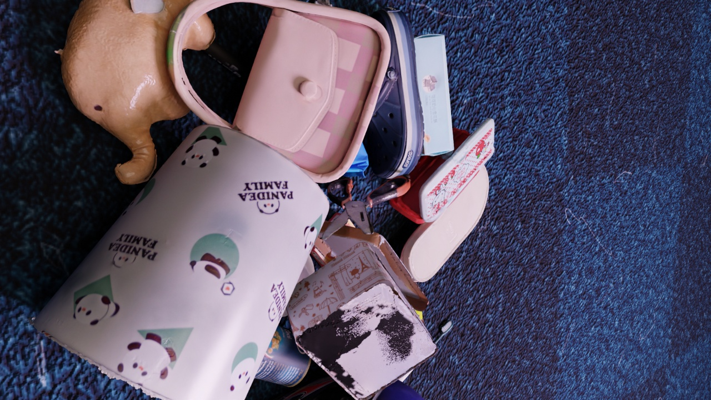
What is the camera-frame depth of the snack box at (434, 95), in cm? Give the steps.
Edges: (428, 34), (438, 155)
True size across the view ≈ 18.4 cm
Size in pixels = sqrt((438 - 428)^2 + (155 - 34)^2) = 121 px
Focal length ≈ 510 px
Distance = focal length * true size / size in pixels = 510 * 18.4 / 121 = 77.6 cm
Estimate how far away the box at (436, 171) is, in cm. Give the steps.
Edges: (492, 119), (403, 215)
True size across the view ≈ 21.3 cm
Size in pixels = sqrt((492 - 403)^2 + (215 - 119)^2) = 131 px
Distance = focal length * true size / size in pixels = 510 * 21.3 / 131 = 82.9 cm
